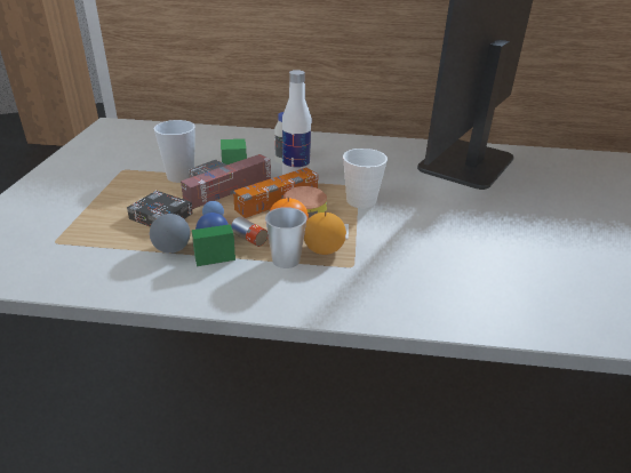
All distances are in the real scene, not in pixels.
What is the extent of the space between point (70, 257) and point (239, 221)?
287 millimetres

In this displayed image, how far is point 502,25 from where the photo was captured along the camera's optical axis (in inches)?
41.85

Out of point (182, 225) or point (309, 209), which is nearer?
point (182, 225)

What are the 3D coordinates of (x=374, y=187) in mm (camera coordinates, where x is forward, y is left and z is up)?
(991, -114, 94)

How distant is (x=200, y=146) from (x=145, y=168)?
0.522 ft

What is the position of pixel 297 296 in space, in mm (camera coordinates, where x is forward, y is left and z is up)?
(791, 27, -92)

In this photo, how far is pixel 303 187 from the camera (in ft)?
3.308

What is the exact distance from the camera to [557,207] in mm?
1043

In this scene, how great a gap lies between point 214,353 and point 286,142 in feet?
2.993

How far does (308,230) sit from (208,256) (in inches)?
6.66

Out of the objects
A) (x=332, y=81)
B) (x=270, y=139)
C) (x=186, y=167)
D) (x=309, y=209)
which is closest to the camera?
(x=309, y=209)

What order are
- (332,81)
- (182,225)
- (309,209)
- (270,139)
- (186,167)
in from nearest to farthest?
1. (182,225)
2. (309,209)
3. (186,167)
4. (270,139)
5. (332,81)

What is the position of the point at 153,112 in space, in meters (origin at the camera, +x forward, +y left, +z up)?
(1.482, 0.472, 0.362)

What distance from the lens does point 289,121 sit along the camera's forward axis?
40.17 inches

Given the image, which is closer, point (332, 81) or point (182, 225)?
point (182, 225)

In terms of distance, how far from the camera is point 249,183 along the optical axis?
1071 millimetres

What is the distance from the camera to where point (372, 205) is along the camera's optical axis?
3.348 ft

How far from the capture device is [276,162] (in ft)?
3.872

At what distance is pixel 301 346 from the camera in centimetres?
173.4

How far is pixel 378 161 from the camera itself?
3.335 ft

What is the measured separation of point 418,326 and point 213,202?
17.17 inches

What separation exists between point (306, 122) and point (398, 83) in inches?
17.65

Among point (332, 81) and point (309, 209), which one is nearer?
point (309, 209)
